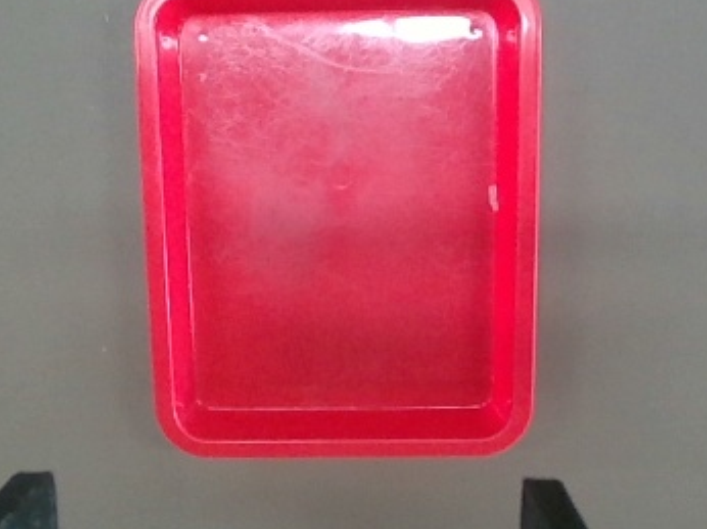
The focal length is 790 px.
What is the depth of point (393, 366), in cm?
57.8
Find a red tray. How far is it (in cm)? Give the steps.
Position in the image: (340, 121)
Opposite edges: (146, 212), (536, 212)
Size in the image = 536 - 146 = 390 px
Physical size ≈ 26.5 cm
Distance from the camera = focal length * physical size / size in the image = 790 * 26.5 / 390 = 53.7 cm
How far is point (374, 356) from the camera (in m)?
0.577
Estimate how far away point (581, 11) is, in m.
0.539
